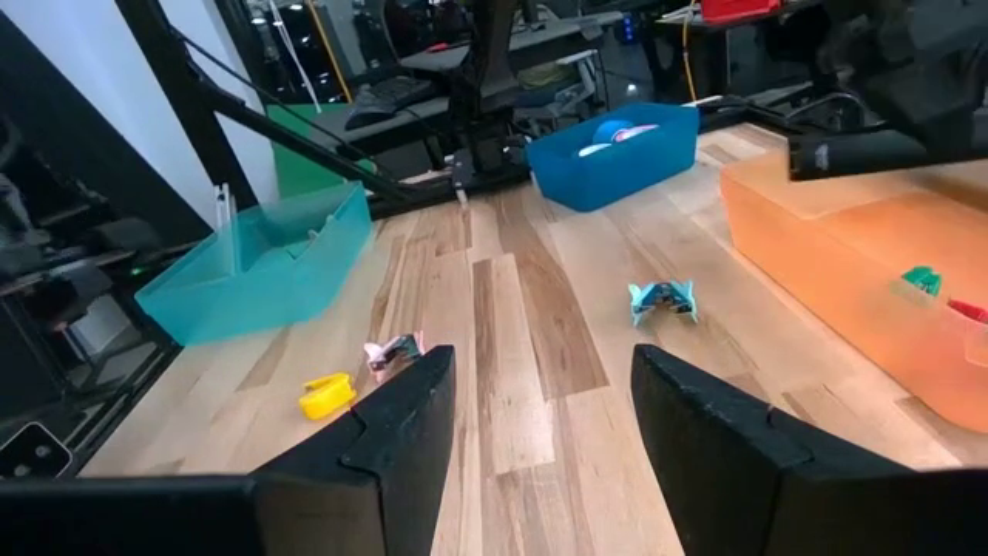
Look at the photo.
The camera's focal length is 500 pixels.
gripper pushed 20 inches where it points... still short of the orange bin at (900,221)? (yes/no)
No.

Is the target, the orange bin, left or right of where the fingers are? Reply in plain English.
For alignment with the orange bin, the direction of travel is right.

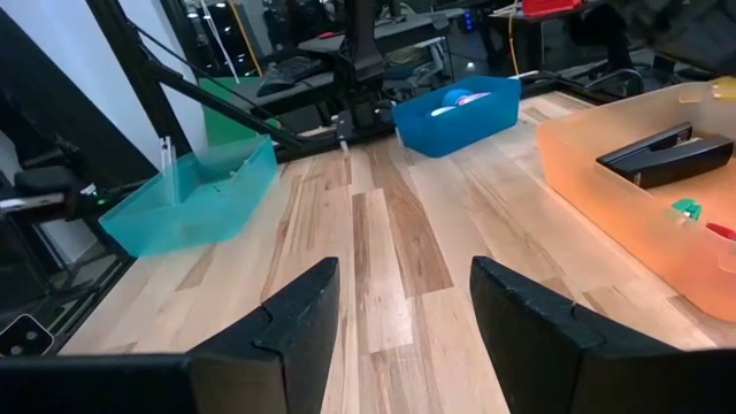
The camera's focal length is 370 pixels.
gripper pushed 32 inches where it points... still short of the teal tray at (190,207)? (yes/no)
No.

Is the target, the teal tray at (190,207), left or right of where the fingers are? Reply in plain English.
For alignment with the teal tray at (190,207), the direction of travel is left.

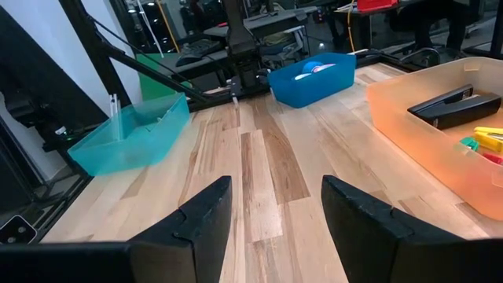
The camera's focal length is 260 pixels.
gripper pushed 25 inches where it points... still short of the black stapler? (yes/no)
No.

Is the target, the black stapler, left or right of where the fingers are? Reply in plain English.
For alignment with the black stapler, the direction of travel is right.

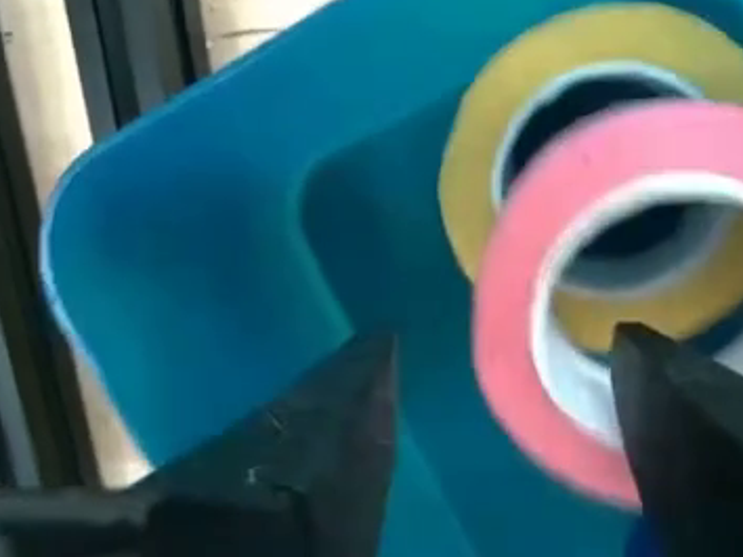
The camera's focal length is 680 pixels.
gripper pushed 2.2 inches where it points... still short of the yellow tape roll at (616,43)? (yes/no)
No.

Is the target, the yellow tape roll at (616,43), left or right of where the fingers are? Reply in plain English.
For alignment with the yellow tape roll at (616,43), the direction of travel is right.

